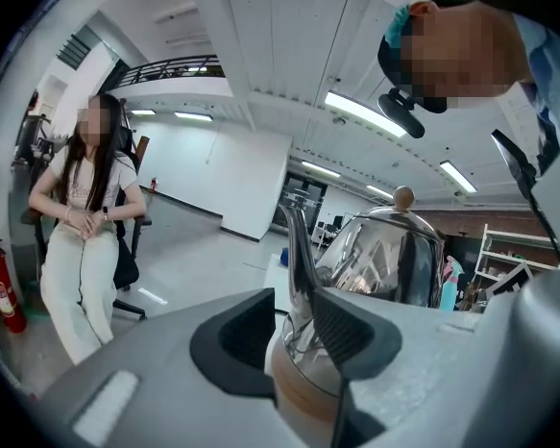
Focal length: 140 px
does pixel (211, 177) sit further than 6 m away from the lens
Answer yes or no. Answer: no
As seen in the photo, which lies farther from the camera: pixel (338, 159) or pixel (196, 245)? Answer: pixel (338, 159)
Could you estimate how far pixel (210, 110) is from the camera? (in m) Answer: roughly 2.97 m
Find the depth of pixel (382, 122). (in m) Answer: roughly 1.34 m
